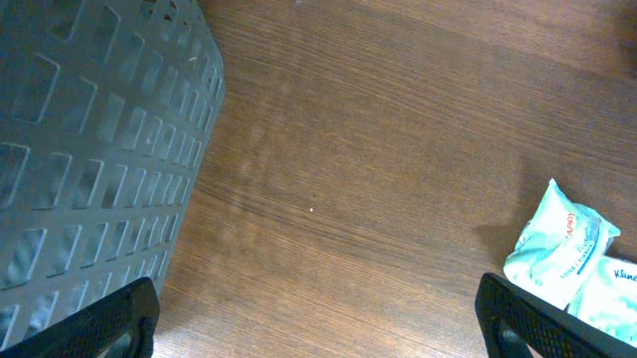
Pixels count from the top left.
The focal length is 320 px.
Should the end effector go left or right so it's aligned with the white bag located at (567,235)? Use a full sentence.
The white bag located at (567,235) is positioned to the gripper's right.
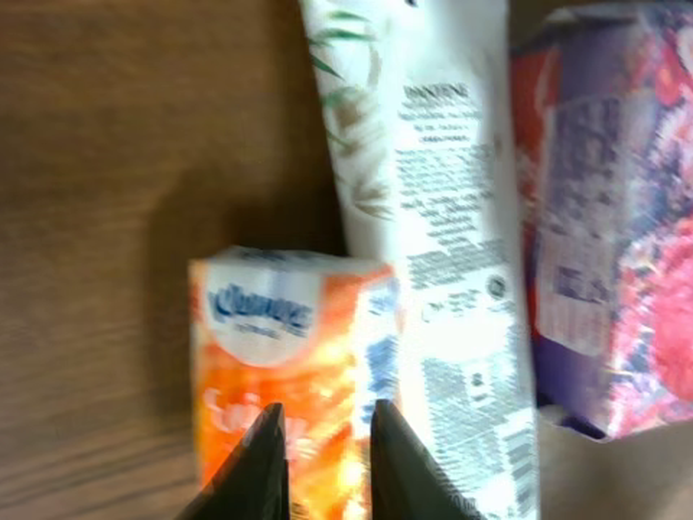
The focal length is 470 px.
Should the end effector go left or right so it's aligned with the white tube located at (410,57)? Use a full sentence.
The white tube located at (410,57) is positioned to the gripper's right.
